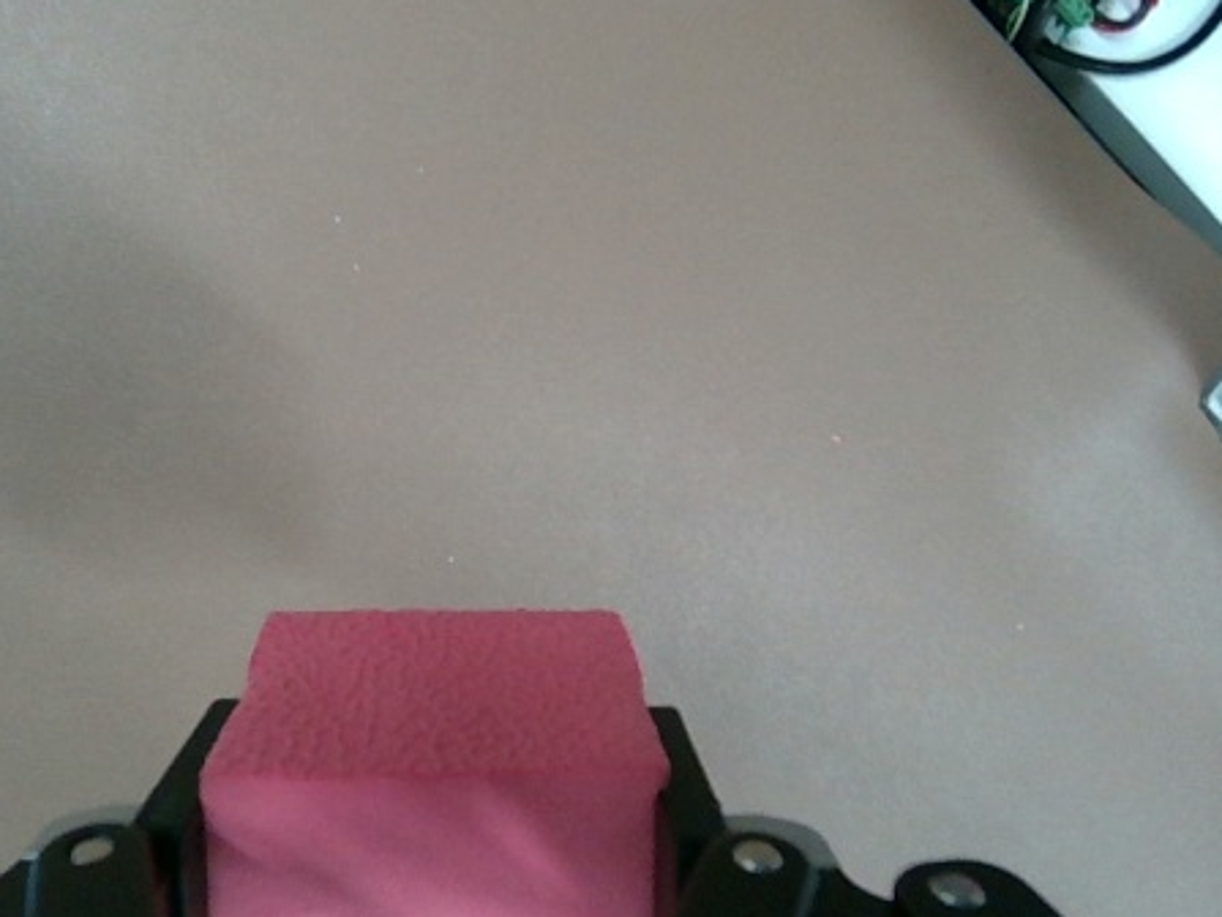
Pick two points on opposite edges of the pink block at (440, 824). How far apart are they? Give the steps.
Physical span ≈ 5.3 cm
Edge pixels: (208, 824), (656, 824)
Span in the image = 656 - 208 = 448 px
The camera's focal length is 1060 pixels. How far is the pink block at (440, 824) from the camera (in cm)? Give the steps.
Distance from the camera = focal length · physical span / span in the image = 1060 · 5.3 / 448 = 12.5 cm
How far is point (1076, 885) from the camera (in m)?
0.382
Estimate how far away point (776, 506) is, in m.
0.346
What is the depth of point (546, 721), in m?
0.137
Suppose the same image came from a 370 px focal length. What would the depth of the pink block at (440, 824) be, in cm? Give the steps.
Distance from the camera = focal length · physical span / span in the image = 370 · 5.3 / 448 = 4.4 cm
